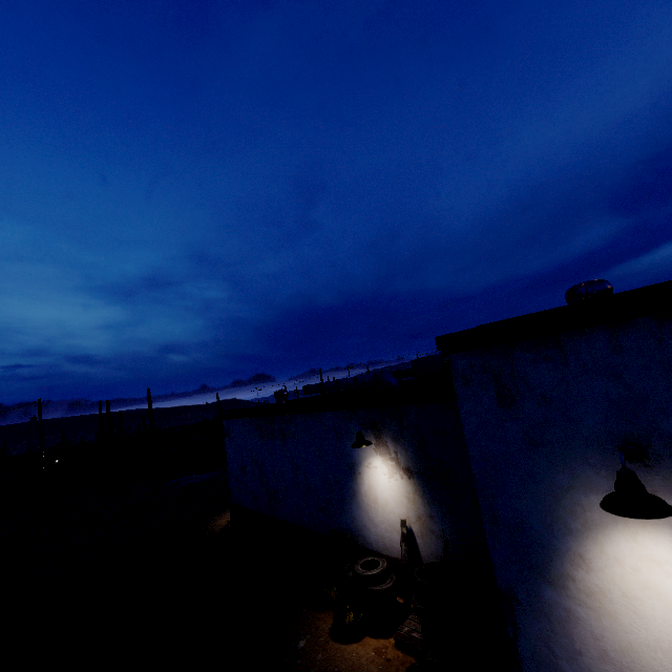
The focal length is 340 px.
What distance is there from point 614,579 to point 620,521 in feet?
1.89

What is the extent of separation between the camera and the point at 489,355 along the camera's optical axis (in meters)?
4.03

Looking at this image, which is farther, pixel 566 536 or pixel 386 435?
pixel 386 435

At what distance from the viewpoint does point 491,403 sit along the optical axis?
403cm

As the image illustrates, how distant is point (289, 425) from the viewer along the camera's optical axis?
995 centimetres

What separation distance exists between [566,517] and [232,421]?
36.8 ft

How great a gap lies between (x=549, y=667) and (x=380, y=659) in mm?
3146

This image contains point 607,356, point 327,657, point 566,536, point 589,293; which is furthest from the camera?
point 327,657

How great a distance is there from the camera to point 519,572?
385 cm

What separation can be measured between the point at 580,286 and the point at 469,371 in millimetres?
2580

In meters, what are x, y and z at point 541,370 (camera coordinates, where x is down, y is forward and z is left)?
(0.37, 3.63, -2.22)

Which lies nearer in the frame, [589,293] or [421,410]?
[589,293]

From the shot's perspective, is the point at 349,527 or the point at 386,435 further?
the point at 349,527

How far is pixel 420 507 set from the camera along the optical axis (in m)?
6.68

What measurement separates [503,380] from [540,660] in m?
3.10

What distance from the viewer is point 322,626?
6703 mm

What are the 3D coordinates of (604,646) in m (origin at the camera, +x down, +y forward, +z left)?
(3.04, 3.29, -2.63)

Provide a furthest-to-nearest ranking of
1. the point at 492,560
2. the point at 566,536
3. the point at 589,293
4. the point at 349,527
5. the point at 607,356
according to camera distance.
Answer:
the point at 349,527
the point at 589,293
the point at 492,560
the point at 566,536
the point at 607,356

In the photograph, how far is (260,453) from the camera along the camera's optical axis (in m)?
11.2

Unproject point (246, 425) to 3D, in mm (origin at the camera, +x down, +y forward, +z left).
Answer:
(3179, 11898, 3179)

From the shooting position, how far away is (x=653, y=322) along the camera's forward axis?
2.97 m

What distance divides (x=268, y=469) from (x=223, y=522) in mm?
4787

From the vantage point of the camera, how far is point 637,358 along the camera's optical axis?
306 centimetres
